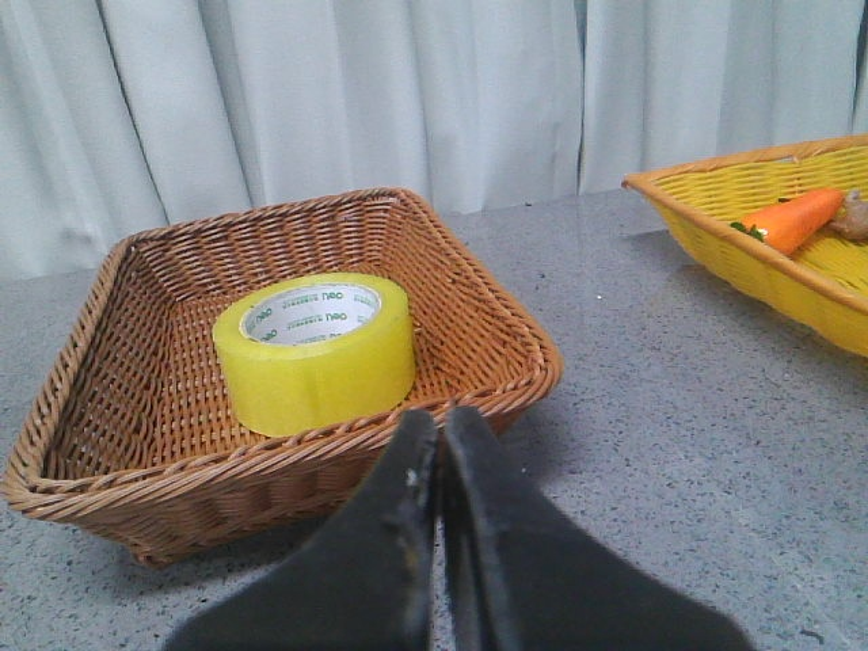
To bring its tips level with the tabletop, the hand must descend 5.9 in.
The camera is 9.1 in above the tabletop.
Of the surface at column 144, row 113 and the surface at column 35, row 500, the surface at column 144, row 113 is higher.
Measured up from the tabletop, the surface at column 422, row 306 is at 1.0 in.
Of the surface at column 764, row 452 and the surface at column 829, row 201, the surface at column 829, row 201 is higher.
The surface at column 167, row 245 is 2.2 in above the tabletop.
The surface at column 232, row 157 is 3.6 in above the tabletop.
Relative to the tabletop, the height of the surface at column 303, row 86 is 5.8 in.
